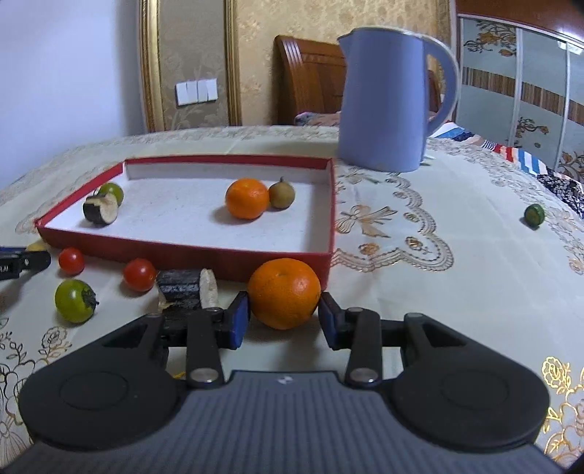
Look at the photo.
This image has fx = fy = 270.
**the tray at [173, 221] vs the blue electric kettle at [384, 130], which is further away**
The blue electric kettle sits farther back.

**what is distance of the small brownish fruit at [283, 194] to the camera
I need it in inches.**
Its depth is about 11.0 in.

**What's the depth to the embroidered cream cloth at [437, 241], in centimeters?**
Close to 23.9 cm.

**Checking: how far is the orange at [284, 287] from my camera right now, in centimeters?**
Its depth is about 13.0 cm.

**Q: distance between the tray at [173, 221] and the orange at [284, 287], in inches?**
Estimated: 7.5 in.

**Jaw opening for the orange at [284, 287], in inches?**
Best guess: 1.4 in.

